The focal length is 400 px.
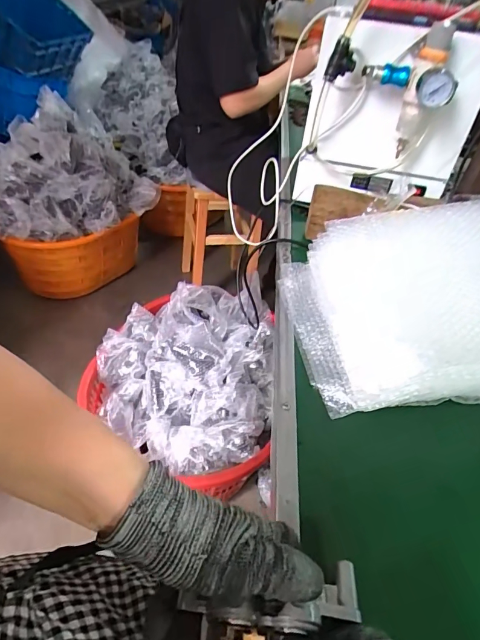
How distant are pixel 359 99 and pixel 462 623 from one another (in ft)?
1.97

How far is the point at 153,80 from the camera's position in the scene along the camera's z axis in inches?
82.97

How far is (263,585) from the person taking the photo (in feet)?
0.69

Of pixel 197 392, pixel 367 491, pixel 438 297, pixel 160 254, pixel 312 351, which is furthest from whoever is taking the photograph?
pixel 160 254

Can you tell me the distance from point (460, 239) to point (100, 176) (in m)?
1.27

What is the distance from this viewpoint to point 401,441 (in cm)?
37.3

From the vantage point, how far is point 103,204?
1388mm

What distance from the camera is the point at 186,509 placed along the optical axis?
21.4 centimetres

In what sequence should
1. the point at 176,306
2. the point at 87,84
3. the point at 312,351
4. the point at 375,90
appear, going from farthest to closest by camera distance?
the point at 87,84 > the point at 176,306 > the point at 375,90 > the point at 312,351

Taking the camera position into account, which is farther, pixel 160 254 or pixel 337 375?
pixel 160 254

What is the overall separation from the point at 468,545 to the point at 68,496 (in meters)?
0.30

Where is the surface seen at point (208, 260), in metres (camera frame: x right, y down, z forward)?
(-0.138, -0.265, 1.790)

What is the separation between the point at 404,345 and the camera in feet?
1.13

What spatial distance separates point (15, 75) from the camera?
6.101ft

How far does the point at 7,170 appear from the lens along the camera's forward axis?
1.28 metres

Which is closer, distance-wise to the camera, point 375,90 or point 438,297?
point 438,297

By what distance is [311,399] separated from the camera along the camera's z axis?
1.306 ft

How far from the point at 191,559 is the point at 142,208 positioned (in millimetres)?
1449

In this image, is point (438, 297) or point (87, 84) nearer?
point (438, 297)

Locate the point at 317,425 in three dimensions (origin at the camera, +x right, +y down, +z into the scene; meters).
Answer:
(0.072, 0.099, 0.378)

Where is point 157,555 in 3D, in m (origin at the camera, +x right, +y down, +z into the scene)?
(-0.041, 0.118, 0.202)

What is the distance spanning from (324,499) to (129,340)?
2.527 ft

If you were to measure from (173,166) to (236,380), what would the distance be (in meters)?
1.14
